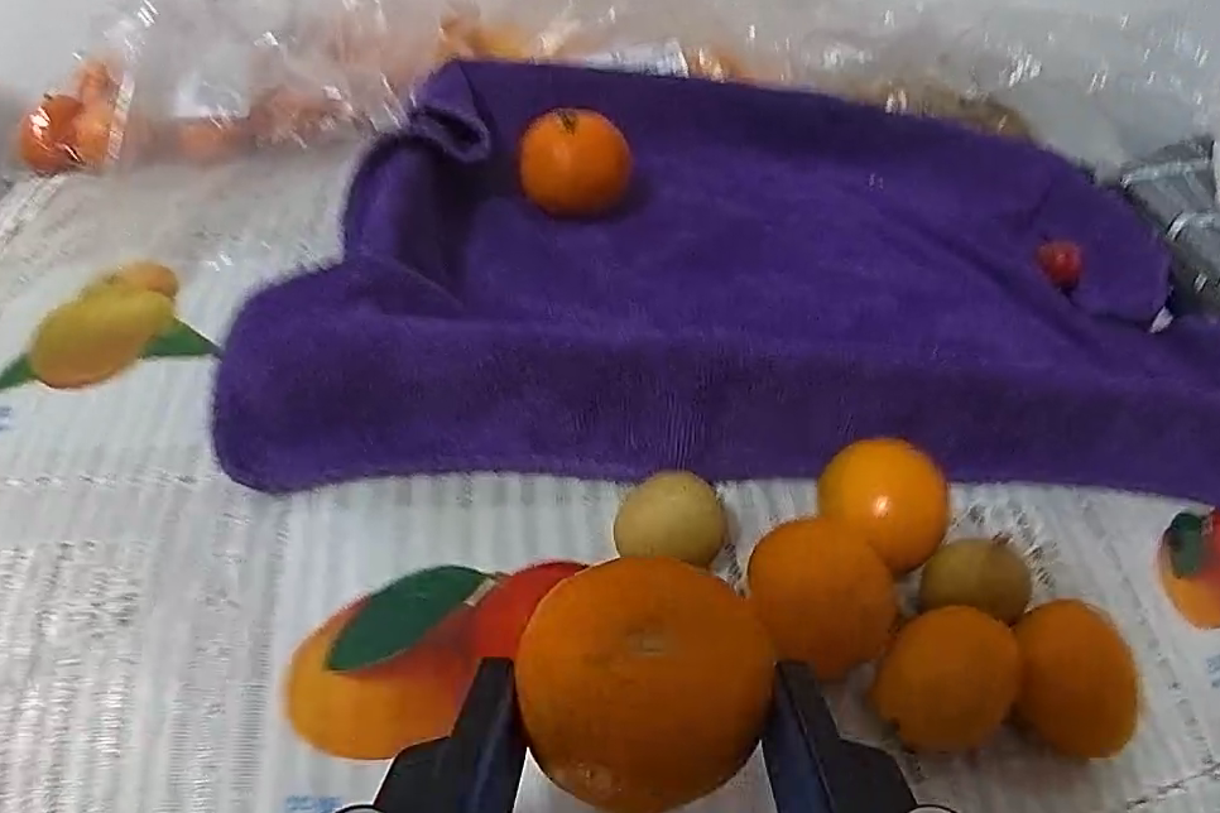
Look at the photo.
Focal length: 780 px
Q: Tearing strips off a print of this image starting at its top, which of the small red fruit seen at (1058, 258) or the orange seen at (644, 668) is torn away first? Return JSON.
A: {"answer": "the small red fruit"}
Q: Which direction, left or right as seen in the image, should the small red fruit seen at (1058, 258) be nudged to get it closer to the orange seen at (644, 668)? Return JSON.
A: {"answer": "left"}
Q: In an unmirrored copy of the camera image, which side of the orange seen at (644, 668) would the small red fruit seen at (1058, 258) appear on: left or right? Return JSON.
A: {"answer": "right"}
Q: Turn the image a quarter turn counterclockwise. Which of the small red fruit seen at (1058, 258) or the orange seen at (644, 668) would then be further right? Return JSON.
A: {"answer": "the orange"}
Q: With fake shallow focus locked on the nearest part of the scene, which of the small red fruit seen at (1058, 258) or the orange seen at (644, 668) would look crisper? Return JSON.
A: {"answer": "the orange"}
Q: To slip past the purple towel seen at (813, 275) without contact, should the gripper travel along the right or left part of the frame? Return JSON.
A: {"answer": "left"}
